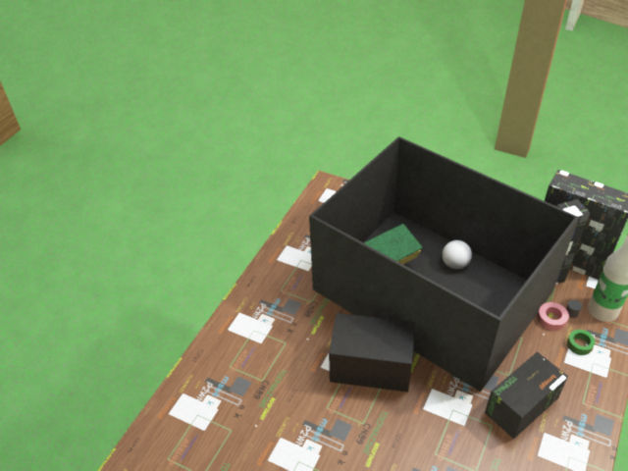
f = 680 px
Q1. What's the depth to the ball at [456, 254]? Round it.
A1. About 1.4 meters.

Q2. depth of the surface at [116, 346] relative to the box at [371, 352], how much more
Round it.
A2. About 1.2 meters.

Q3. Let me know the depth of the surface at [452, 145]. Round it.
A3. About 3.1 meters.

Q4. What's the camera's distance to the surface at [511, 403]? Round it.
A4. About 1.2 meters.

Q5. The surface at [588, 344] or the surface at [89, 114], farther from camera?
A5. The surface at [89, 114].

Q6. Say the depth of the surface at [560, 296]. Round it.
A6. About 1.4 meters.

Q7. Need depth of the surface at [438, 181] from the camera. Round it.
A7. About 1.4 meters.

